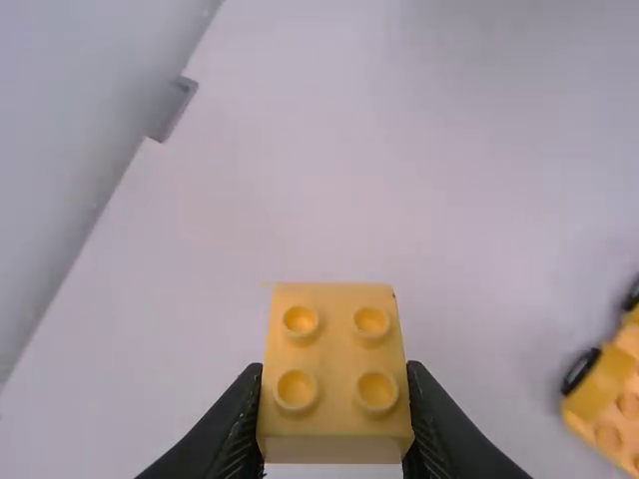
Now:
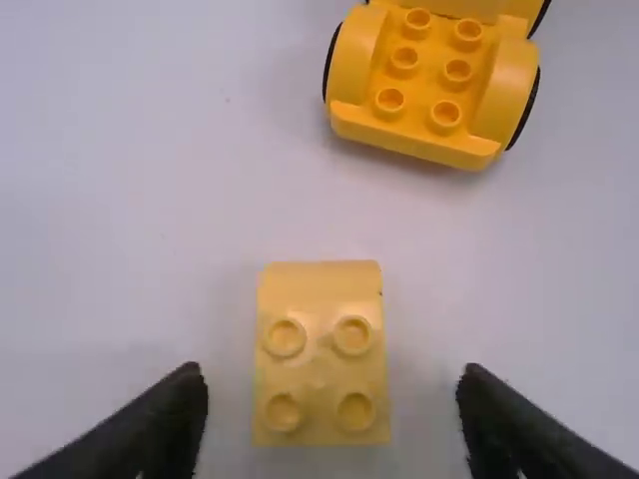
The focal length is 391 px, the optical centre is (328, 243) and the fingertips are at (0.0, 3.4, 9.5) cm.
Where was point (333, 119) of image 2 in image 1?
[564, 418]
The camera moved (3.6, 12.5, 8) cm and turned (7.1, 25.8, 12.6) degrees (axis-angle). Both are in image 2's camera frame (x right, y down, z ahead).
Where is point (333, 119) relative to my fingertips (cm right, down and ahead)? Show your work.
Match in image 1: (564, 418)
Lens distortion: small
Without the rotation = (564, 418) rotated by (-7.1, -25.8, -12.6) degrees = (404, 413)
Disparity in y = 413 − 119 = 294 px
Pixels from centre = 413 − 243 = 170 px
Depth = (focal length × move down − pixels from centre × move ahead) / disparity = (391 × 12.5 − 170 × 8) / 294 = (4887.5 − 1360) / 294 = 3527.5 / 294 = 12.0 cm
Right of the camera = (x − centre x) × depth / focal length = (333 − 328) × 12.0 / 391 = 0.2 cm
Down from the camera = (y − centre y) × depth / focal length = (119 − 243) × 12.0 / 391 = -3.8 cm
Offset = (right, down, depth) − fingertips = (0.2, -3.8, 12.0) − (0.0, 3.4, 9.5) = (0.2, -7.2, 2.5) cm
Would the fingertips close on that exact spot? no
